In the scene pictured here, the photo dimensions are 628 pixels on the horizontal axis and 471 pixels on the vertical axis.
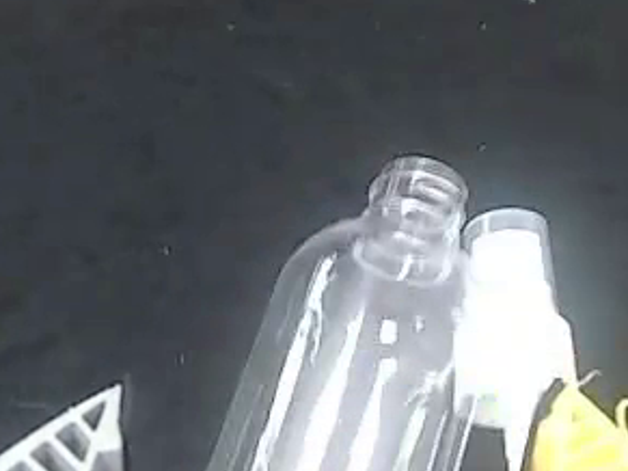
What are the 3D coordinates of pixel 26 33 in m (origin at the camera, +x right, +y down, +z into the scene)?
(-0.069, -0.048, 0.232)

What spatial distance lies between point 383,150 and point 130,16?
0.070m

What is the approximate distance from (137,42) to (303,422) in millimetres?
106

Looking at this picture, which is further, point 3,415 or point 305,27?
point 305,27

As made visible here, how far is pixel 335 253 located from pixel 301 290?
1.1cm

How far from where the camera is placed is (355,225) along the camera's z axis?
0.692 feet

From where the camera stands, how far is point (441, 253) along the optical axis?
20.3cm

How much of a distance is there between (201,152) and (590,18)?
0.367ft

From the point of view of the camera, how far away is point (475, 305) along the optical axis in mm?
201

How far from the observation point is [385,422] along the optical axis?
18.4cm

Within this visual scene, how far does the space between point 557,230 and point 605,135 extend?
0.104 ft

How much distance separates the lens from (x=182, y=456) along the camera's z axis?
190 millimetres

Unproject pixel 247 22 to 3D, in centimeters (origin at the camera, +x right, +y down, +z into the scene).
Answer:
(-1.7, -5.3, 24.4)

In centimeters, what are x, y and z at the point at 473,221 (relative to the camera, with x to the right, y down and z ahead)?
(3.5, -0.3, 22.1)

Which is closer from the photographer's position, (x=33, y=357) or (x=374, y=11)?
(x=33, y=357)

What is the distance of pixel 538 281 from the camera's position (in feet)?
0.680

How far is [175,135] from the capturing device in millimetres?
225

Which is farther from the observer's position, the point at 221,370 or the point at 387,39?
the point at 387,39

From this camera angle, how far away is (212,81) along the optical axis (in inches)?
9.24

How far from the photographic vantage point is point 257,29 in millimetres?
244

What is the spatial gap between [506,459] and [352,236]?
0.054 meters
